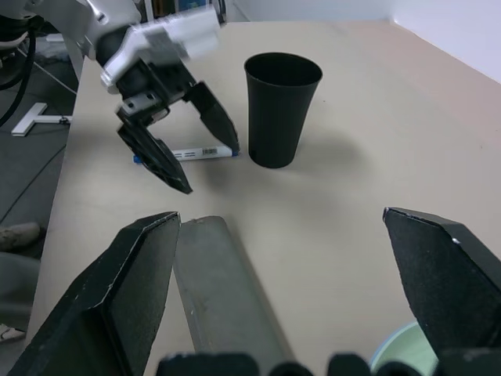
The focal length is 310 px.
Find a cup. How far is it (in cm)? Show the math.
Position in the image: (296, 72)
Edges: (282, 53), (288, 164)
Apparent size = sqrt((288 - 282)^2 + (164 - 53)^2) = 111 px
True size ≈ 12.3 cm
Depth = focal length * true size / apparent size = 310 * 12.3 / 111 = 34.4 cm
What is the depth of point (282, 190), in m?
0.34
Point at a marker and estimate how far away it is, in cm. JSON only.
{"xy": [216, 152], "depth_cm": 37.5}
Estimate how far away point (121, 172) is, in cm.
35.0
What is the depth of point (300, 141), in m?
0.40
